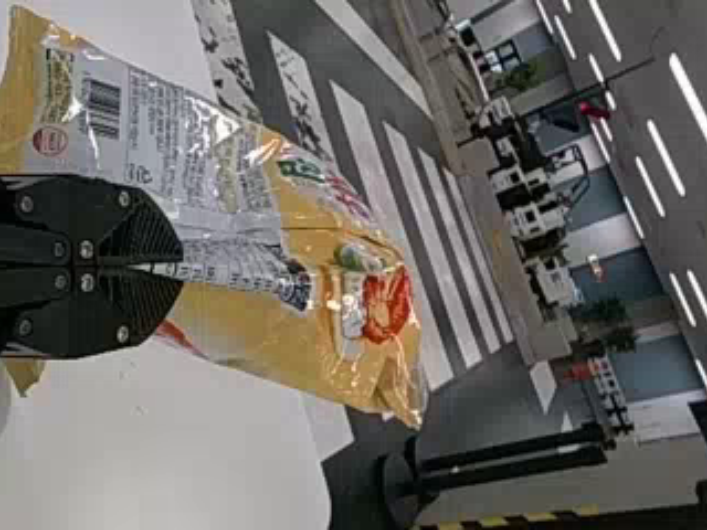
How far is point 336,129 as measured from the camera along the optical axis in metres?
3.175

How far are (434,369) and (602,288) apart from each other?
11.922 m

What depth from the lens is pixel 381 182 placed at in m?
3.603

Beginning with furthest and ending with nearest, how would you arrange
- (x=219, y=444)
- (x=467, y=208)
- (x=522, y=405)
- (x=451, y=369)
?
(x=467, y=208) > (x=522, y=405) > (x=451, y=369) > (x=219, y=444)

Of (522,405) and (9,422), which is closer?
(9,422)

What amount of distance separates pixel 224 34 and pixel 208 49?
0.764ft

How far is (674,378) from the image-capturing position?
12.533 metres

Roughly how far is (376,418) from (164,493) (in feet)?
6.635

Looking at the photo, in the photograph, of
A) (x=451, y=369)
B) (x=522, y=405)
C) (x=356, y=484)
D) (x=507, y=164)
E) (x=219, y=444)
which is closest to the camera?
(x=219, y=444)

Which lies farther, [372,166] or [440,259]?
[440,259]

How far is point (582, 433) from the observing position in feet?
7.199

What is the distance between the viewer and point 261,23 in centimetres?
272.4

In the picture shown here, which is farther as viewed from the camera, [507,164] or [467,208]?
[507,164]

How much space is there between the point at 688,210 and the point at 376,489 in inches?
299.41

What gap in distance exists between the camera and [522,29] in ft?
44.784

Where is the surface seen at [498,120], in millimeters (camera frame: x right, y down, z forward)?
(2601, -2618, 8759)

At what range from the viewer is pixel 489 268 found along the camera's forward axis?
6248 millimetres

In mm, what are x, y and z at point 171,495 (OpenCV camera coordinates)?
(-142, 180, 365)

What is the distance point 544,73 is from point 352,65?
37.575 feet

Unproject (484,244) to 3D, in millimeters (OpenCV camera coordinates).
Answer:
(1767, -284, 6574)

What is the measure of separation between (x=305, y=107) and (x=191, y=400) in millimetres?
2665

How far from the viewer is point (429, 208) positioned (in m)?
4.636

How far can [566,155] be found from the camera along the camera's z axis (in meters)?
11.419
